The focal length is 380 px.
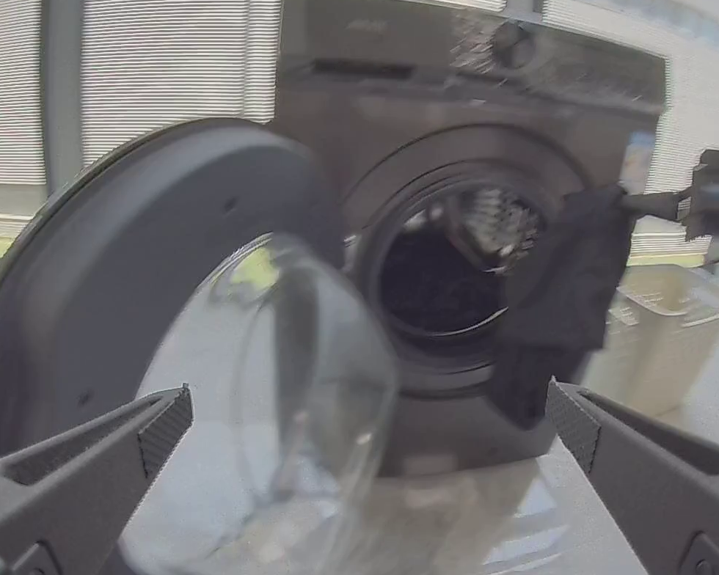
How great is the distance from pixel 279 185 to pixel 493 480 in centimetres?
77.8

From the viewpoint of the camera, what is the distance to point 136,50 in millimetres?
937

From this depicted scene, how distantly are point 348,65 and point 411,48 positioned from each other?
7.6 centimetres

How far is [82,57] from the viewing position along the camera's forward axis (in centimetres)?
91.0

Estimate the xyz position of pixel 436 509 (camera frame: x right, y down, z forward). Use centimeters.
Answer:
(14.6, 44.0, 71.0)

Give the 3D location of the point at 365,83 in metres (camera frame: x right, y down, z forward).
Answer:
(0.007, -0.235, 0.398)

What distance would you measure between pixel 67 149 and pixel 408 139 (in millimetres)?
1166

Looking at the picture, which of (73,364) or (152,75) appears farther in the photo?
(152,75)

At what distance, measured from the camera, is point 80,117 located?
3.258ft

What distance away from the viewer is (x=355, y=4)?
0.350 m

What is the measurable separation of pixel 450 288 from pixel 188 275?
1.818ft

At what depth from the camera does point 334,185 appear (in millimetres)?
462

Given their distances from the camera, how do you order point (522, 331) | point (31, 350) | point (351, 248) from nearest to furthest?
point (31, 350)
point (522, 331)
point (351, 248)

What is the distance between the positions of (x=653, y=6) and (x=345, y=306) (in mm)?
1671

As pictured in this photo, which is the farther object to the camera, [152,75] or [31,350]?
[152,75]

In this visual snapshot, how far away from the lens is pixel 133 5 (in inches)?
34.17

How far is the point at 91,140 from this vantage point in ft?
3.405

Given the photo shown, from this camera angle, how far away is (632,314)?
774 millimetres

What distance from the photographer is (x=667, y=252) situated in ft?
5.108

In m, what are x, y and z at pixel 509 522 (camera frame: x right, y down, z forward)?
(0.283, 0.470, 0.678)

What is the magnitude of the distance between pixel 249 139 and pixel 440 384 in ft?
1.769

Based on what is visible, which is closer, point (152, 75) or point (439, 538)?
point (439, 538)

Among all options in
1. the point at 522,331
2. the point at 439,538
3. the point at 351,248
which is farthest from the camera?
the point at 439,538
